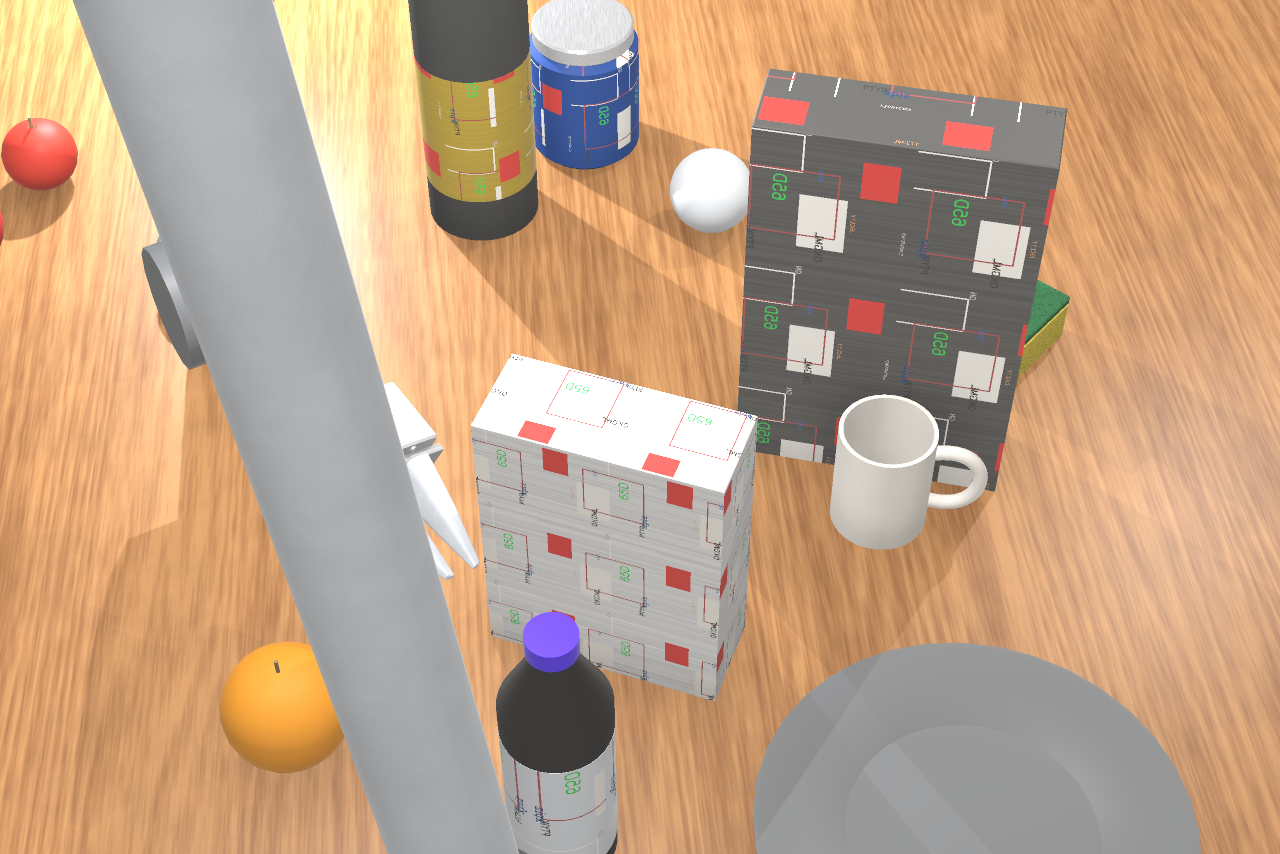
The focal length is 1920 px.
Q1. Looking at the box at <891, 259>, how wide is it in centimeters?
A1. 18cm

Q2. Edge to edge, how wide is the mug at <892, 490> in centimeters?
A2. 9cm

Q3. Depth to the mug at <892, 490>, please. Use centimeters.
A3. 127cm

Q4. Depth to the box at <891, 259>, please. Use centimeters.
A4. 122cm

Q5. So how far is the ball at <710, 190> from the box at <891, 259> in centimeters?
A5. 30cm

